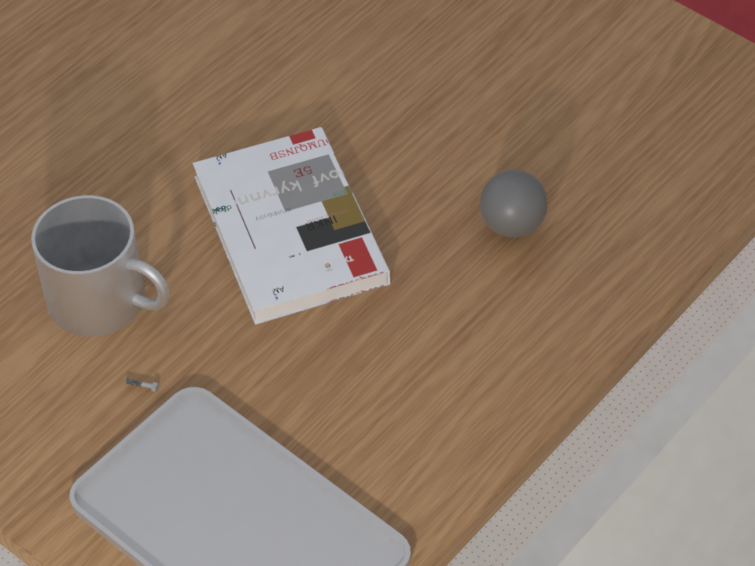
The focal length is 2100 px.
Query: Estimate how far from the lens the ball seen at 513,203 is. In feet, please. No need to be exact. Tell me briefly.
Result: Approximately 6 feet.
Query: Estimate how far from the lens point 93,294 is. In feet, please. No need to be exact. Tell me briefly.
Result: Approximately 6 feet.
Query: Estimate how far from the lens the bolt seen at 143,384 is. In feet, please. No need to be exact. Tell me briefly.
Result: Approximately 6 feet.
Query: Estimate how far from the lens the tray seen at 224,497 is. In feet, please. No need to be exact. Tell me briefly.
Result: Approximately 6 feet.
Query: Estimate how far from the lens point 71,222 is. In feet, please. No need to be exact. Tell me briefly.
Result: Approximately 6 feet.
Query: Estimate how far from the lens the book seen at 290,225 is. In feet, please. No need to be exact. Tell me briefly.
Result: Approximately 6 feet.
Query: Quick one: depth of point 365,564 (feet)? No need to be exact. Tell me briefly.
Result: Close to 6 feet.
